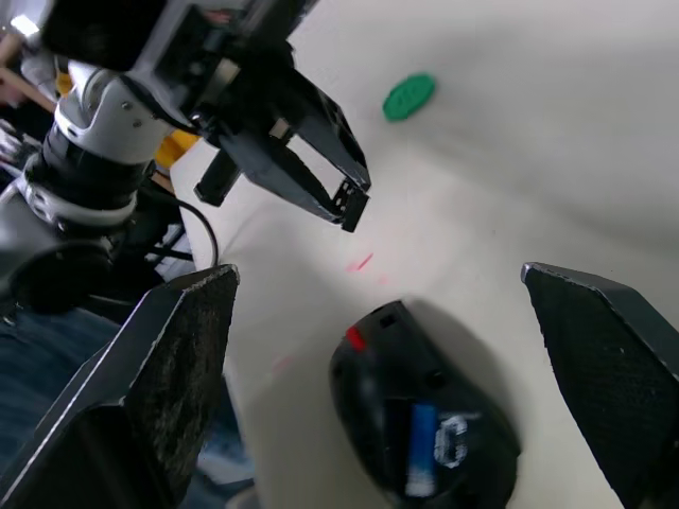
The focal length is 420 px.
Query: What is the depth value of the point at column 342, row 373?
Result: ~208 mm
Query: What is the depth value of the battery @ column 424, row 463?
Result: ~162 mm
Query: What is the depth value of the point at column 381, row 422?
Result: ~179 mm
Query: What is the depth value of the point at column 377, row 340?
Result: ~202 mm
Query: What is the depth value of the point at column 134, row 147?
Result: ~242 mm
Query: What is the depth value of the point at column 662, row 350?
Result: ~60 mm
